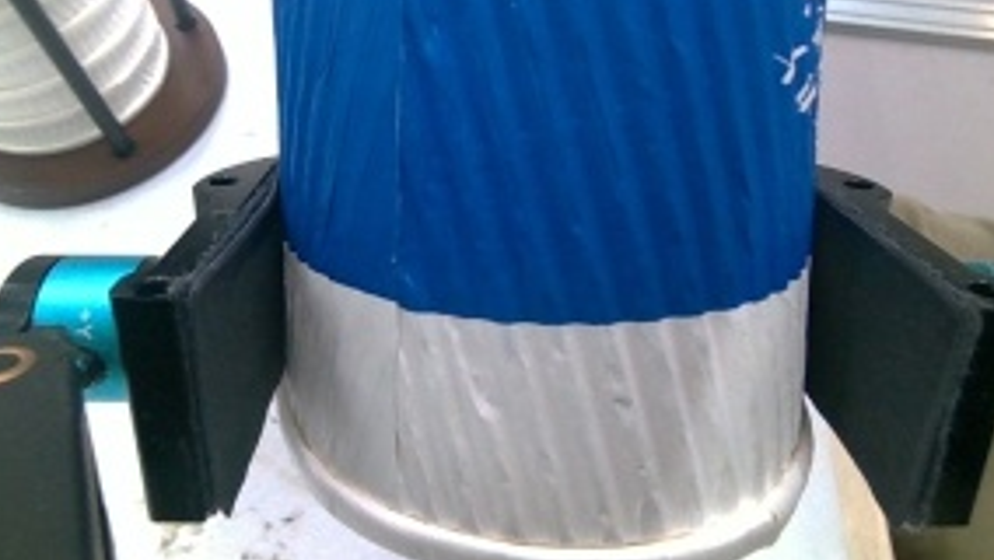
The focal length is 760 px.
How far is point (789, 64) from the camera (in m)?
0.069
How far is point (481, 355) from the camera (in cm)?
7.1
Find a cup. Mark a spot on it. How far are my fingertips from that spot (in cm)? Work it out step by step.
Where the fingertips would meet: pixel (527, 253), depth ≈ 11.4 cm
Cup: pixel (544, 47), depth ≈ 6.3 cm
Ahead = object depth - fingertip depth = 6.3 - 11.4 = -5.1 cm
Right of the fingertips ≈ -0.3 cm
Down from the fingertips ≈ -2.0 cm
Total distance = √(ahead² + right² + down²) = √((-5.1)² + (-0.3)² + (-2.0)²) = 5.5 cm
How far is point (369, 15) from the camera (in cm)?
6.6
